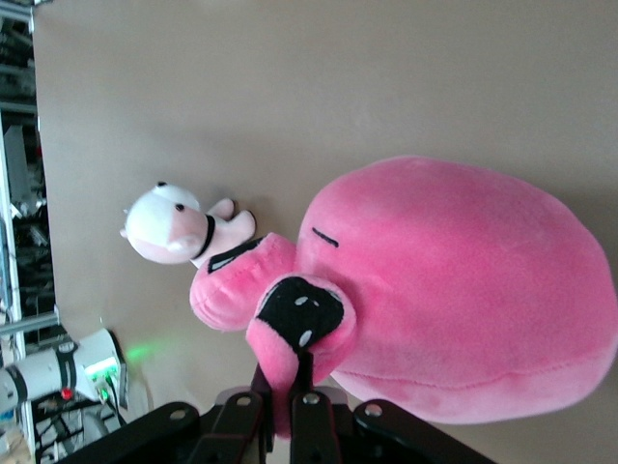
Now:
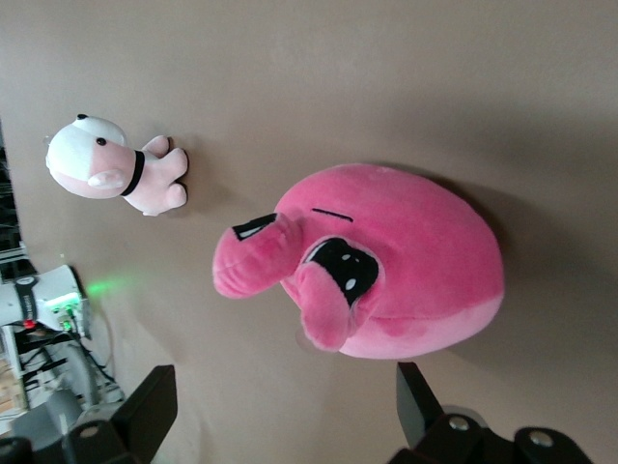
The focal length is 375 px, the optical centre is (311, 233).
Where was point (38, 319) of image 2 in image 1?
[76, 388]
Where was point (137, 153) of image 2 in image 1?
[208, 217]
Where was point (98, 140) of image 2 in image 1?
[177, 206]
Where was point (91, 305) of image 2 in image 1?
[129, 372]
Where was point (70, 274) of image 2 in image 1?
[110, 338]
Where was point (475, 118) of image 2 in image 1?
[597, 173]
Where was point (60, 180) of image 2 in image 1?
[138, 246]
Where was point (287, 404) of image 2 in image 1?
out of view
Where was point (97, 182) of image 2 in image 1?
[177, 247]
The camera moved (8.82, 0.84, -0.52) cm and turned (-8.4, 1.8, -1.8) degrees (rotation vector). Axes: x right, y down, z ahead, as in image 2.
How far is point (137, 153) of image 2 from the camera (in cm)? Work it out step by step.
Same point in image 1: (208, 217)
Lens distortion: small
Corrected for the turn = (208, 217) rotated by (8.4, -1.8, 1.8) degrees = (195, 157)
Parallax in x = 195 - 137 = 58 px
Pixels from centre = 195 - 311 = -116 px
Depth = (focal length · move right - pixels from centre · move ahead) / parallax = (375 · 8.82 - (-116) · (-0.52)) / 58 = (3307.5 - 60.32) / 58 = 3247.18 / 58 = 56.0 cm
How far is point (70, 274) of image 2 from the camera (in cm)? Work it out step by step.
Same point in image 1: (110, 338)
Lens distortion: small
Corrected for the turn = (110, 338) rotated by (8.4, -1.8, 1.8) degrees = (98, 276)
Parallax in x = 98 - 70 = 28 px
Pixels from centre = 98 - 311 = -213 px
Depth = (focal length · move right - pixels from centre · move ahead) / parallax = (375 · 8.82 - (-213) · (-0.52)) / 28 = (3307.5 - 110.76) / 28 = 3196.74 / 28 = 114.2 cm
